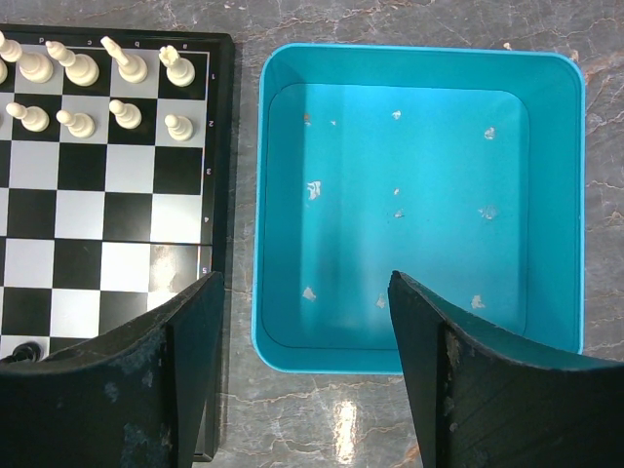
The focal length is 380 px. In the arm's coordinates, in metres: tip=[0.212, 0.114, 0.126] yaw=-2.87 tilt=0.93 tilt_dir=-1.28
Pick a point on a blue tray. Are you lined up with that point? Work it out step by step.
Blue tray: pixel (427, 163)
Where the gripper would land if it went straight down: (308, 268)
Gap right in the picture: about 0.083 m
Gap up in the picture: about 0.072 m
Picture right, in the arm's axes = (cos(yaw), sin(yaw)) = (cos(-2.87), sin(-2.87)) = (-0.963, -0.268)
Picture up, in the arm's axes = (-sin(yaw), cos(yaw)) = (0.268, -0.963)
Move = gap right * picture right + gap up * picture up = 0.083 * (-0.963, -0.268) + 0.072 * (0.268, -0.963) = (-0.061, -0.092) m
New position = tip + move = (0.212, 0.114) + (-0.061, -0.092) = (0.151, 0.022) m
Distance to move = sqrt((-0.061)^2 + (-0.092)^2) = 0.110 m
Lined up (within 0.02 m)? 0.110 >= 0.02, so no
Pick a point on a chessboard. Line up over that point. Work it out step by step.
Chessboard: pixel (113, 214)
Where the gripper would land if it went straight down: (308, 268)
Gap right in the picture: about -0.127 m
Gap up in the picture: about 0.035 m
Picture right, in the arm's axes = (cos(yaw), sin(yaw)) = (cos(-2.87), sin(-2.87)) = (-0.963, -0.268)
Picture up, in the arm's axes = (-sin(yaw), cos(yaw)) = (0.268, -0.963)
Move = gap right * picture right + gap up * picture up = -0.127 * (-0.963, -0.268) + 0.035 * (0.268, -0.963) = (0.132, 0.000) m
New position = tip + move = (0.212, 0.114) + (0.132, 0.000) = (0.344, 0.114) m
Distance to move = sqrt(0.132^2 + 0.000^2) = 0.132 m
Lined up before moving (within 0.02 m)? 0.132 >= 0.02, so no
